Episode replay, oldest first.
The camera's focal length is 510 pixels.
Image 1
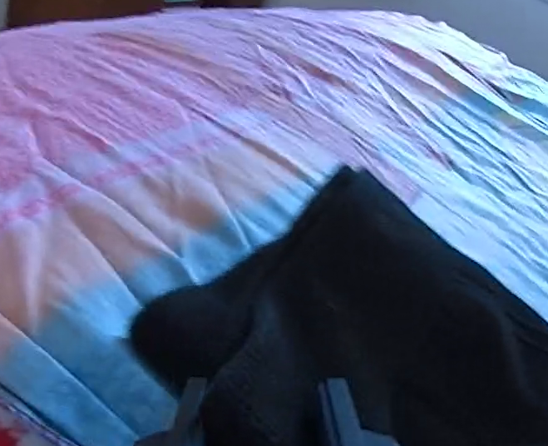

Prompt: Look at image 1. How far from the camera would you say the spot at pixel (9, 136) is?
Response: 0.219 m

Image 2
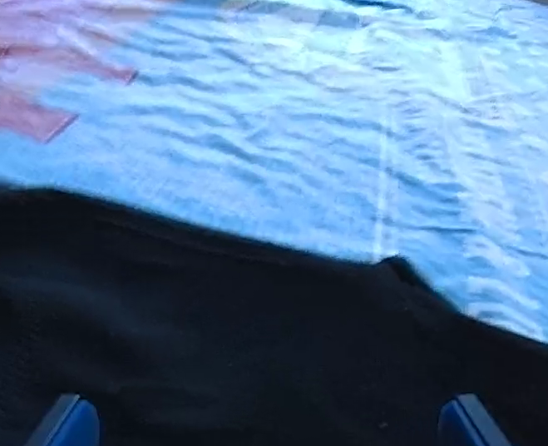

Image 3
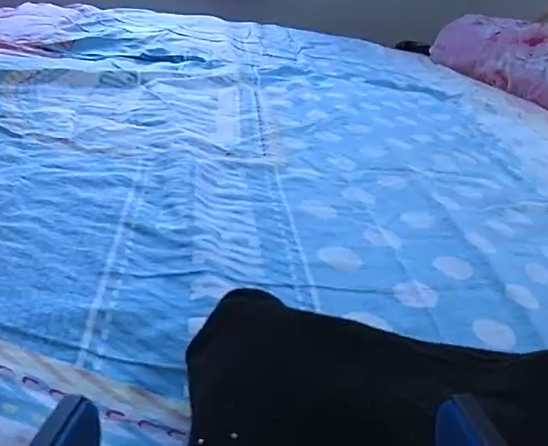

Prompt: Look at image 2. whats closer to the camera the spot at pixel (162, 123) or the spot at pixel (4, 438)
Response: the spot at pixel (4, 438)

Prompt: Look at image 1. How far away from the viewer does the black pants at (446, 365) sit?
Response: 0.150 m

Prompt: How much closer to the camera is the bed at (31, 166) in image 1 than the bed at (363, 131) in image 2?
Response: 0.178 m

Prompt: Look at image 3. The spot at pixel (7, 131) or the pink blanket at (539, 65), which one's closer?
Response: the spot at pixel (7, 131)

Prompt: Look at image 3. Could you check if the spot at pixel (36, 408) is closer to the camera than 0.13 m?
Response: no

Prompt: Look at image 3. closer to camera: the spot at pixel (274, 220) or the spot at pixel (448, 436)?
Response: the spot at pixel (448, 436)

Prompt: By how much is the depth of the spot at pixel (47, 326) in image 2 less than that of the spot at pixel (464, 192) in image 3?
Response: 0.337 m

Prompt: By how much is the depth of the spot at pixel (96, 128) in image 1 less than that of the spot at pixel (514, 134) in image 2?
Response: 0.186 m

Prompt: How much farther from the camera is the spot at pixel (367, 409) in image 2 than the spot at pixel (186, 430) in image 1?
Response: 0.083 m

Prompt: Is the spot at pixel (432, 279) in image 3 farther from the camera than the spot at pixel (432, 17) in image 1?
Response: no

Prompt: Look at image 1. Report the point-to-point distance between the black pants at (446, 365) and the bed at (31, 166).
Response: 0.184 m

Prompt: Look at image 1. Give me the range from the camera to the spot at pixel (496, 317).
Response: 0.161 m

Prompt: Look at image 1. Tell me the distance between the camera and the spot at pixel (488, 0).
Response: 2.027 m

